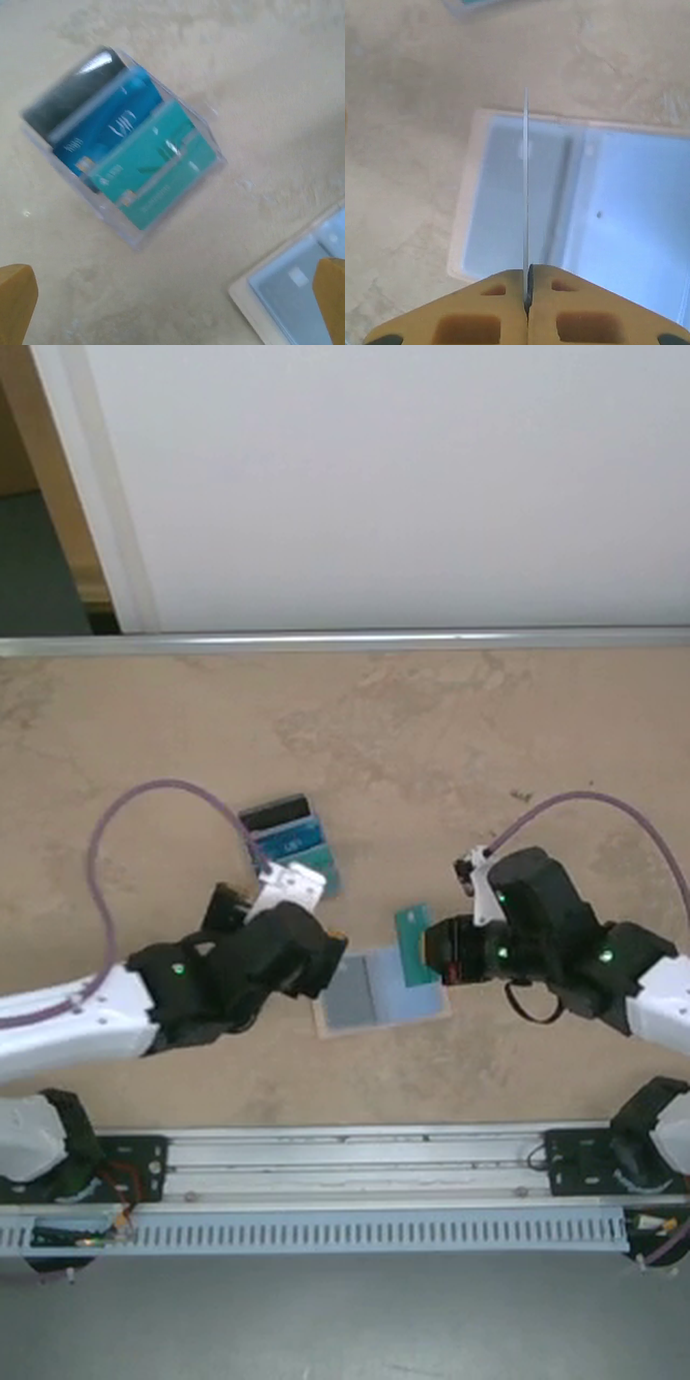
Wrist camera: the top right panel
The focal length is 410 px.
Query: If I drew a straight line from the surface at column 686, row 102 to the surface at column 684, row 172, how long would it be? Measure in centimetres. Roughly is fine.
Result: 3
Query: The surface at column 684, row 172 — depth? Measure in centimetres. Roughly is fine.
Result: 18
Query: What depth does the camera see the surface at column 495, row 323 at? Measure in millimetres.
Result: 73
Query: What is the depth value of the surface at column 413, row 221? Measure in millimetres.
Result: 290
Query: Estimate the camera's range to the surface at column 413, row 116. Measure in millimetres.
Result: 300
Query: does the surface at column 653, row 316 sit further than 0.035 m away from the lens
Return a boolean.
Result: True
